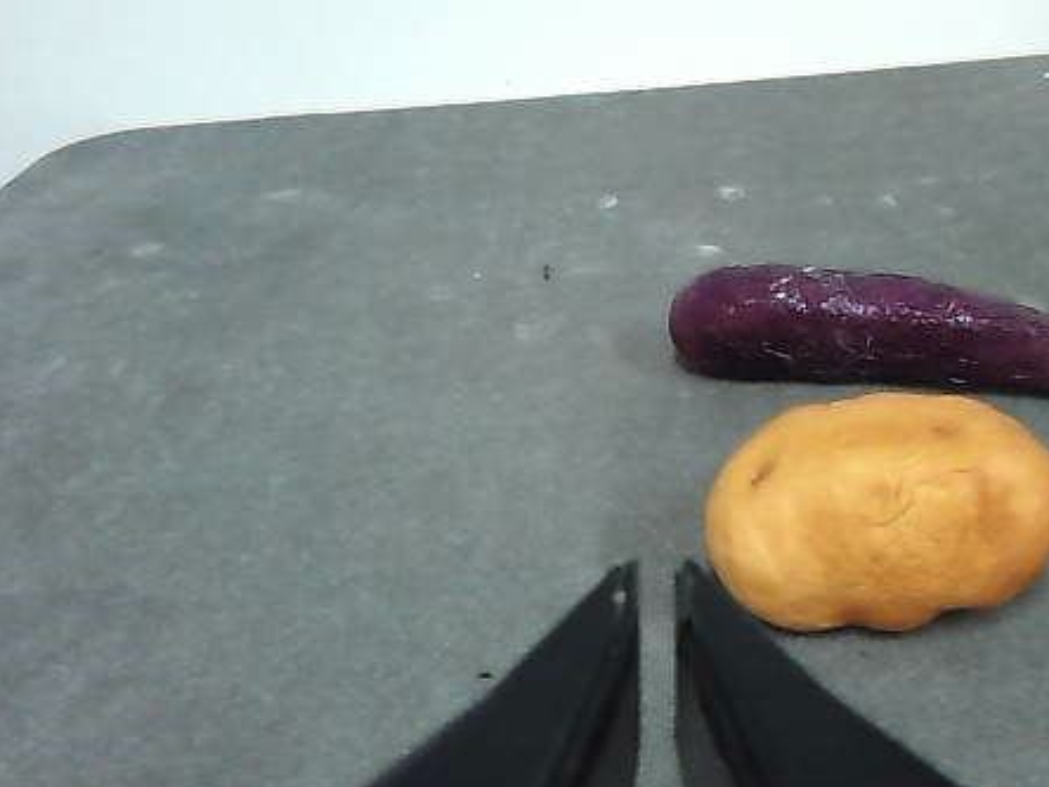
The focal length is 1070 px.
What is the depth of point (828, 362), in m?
0.392
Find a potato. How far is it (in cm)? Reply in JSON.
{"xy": [877, 509], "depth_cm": 26.5}
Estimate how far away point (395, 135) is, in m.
0.695
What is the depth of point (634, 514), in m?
0.345
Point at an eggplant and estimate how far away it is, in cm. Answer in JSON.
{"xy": [745, 320], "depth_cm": 38.8}
